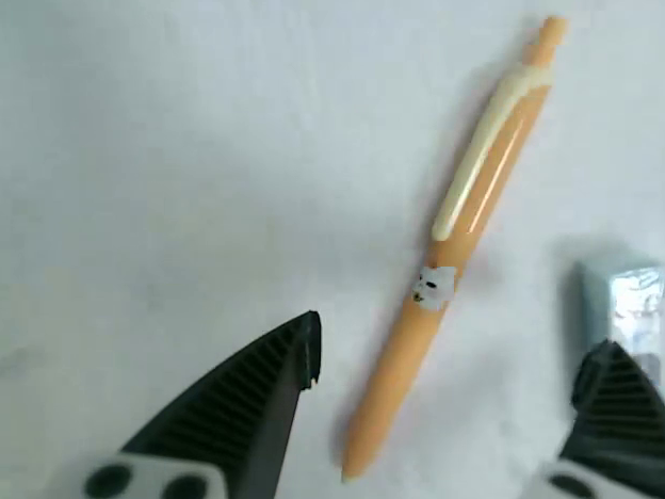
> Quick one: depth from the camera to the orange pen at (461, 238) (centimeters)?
14.7
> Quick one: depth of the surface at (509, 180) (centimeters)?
14.4
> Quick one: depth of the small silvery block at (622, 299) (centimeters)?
14.5
